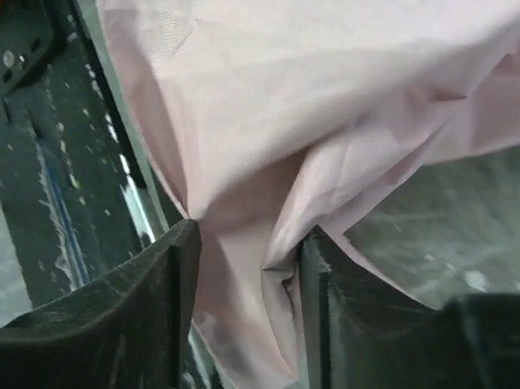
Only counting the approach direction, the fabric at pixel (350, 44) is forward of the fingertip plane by 0.4 inches.
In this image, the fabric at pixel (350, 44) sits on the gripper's right.
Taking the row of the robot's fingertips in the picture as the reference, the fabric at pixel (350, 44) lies above it.
